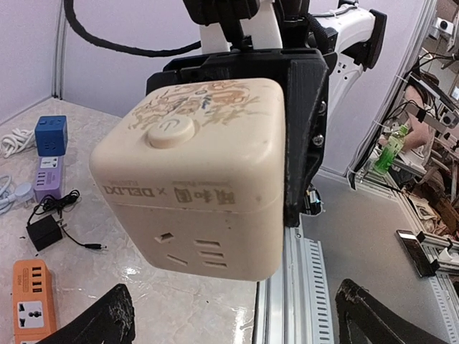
1. In this picture, how far from the camera is the black adapter seen at [45, 233]? (in cm) Format: JSON
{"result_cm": 29.1}
2. Straight-line distance, gripper fingertips to the orange power strip seen at [32, 286]? (in cm) Format: JSON
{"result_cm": 28.5}
3. Relative to the gripper, how far over to the left or right is the black adapter seen at [45, 233]? (in cm) Format: JSON Count right as positive.
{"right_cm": -26.7}
